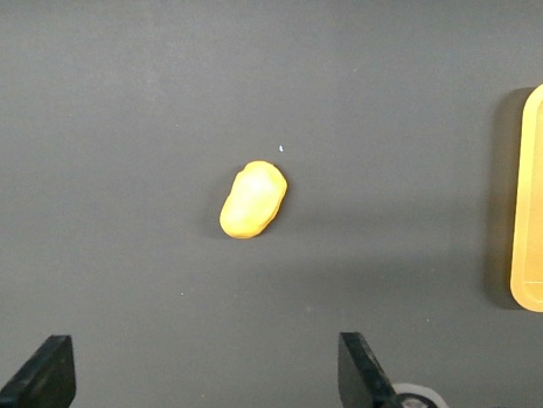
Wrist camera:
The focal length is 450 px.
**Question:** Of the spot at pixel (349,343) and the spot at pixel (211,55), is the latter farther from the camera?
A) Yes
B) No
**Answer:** A

